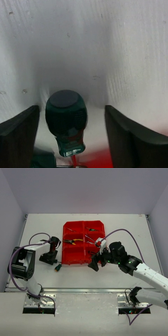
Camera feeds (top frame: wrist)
Give the 3D distance separating the point at [122, 123] and the green screwdriver seen at [65, 115].
Options: 0.078 m | 0.044 m | 0.025 m
-> 0.044 m
I'd like the distance from the camera to the green screwdriver seen at [65, 115].
Options: 0.122 m | 0.056 m
-> 0.122 m
So which is further, the point at [49, 136] or the point at [162, 56]?
Options: the point at [49, 136] | the point at [162, 56]
-> the point at [49, 136]
